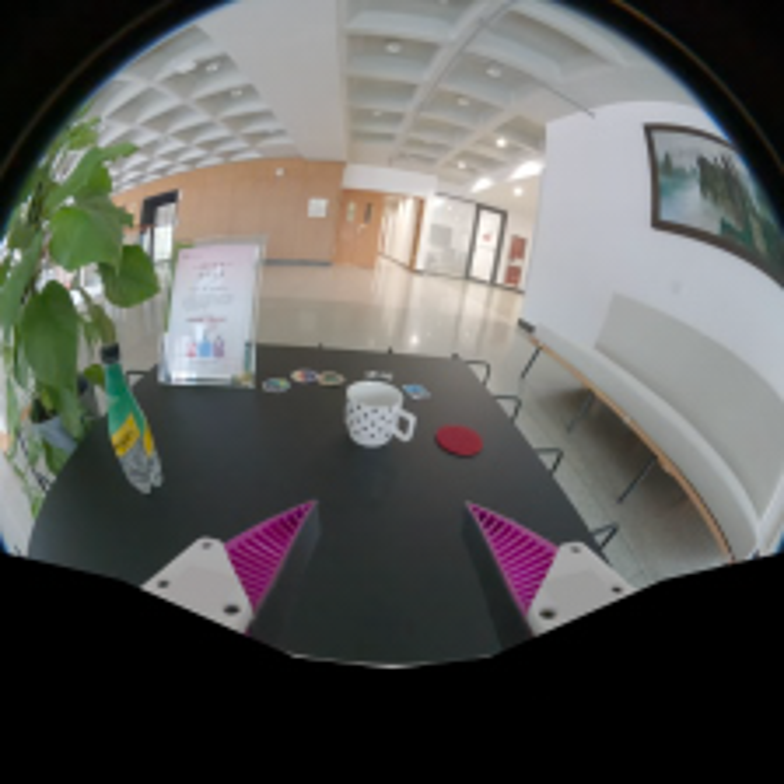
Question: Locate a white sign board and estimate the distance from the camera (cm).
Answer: x=215, y=316, 57 cm

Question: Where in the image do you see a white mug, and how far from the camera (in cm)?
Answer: x=376, y=414, 46 cm

